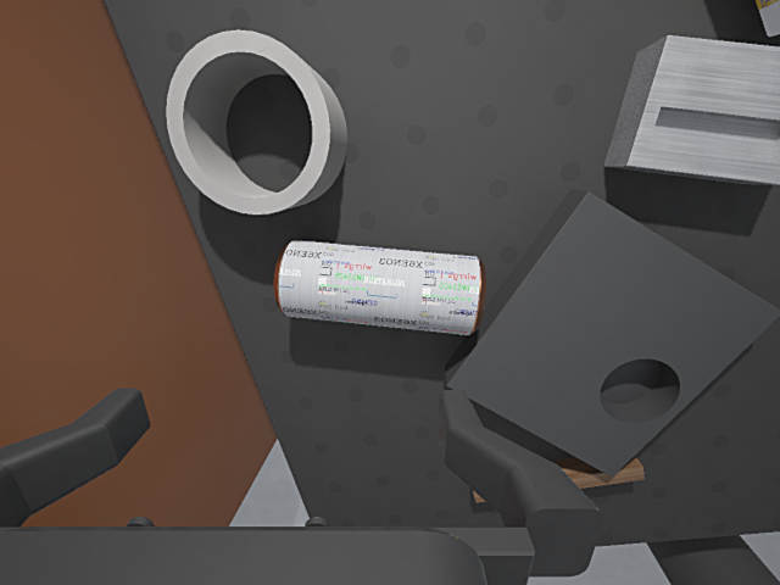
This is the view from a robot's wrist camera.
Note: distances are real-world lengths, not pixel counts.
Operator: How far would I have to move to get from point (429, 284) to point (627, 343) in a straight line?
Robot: 0.142 meters.
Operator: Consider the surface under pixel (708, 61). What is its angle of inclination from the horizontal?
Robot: 0°.
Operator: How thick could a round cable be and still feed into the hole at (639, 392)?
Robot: 0.052 meters.
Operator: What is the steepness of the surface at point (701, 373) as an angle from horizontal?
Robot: 0°.
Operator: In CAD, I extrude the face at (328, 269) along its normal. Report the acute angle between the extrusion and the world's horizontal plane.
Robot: 55°.
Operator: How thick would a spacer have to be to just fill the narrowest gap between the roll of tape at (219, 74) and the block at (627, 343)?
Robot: 0.143 meters.
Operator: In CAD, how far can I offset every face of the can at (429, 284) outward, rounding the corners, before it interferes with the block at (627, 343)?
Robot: 0.008 meters.
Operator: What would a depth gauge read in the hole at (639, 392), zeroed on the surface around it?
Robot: 0.024 meters.
